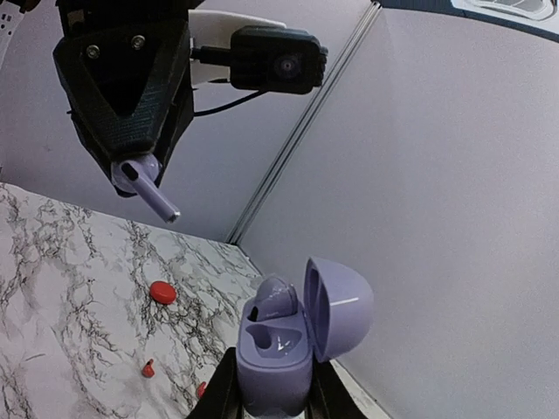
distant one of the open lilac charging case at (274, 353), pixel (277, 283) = pixel (277, 283)
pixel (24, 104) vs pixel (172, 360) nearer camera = pixel (172, 360)
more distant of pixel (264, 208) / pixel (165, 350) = pixel (264, 208)
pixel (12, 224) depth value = 39.0 cm
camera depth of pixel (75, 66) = 9.7 cm
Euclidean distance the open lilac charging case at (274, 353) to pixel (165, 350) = 39.5 cm
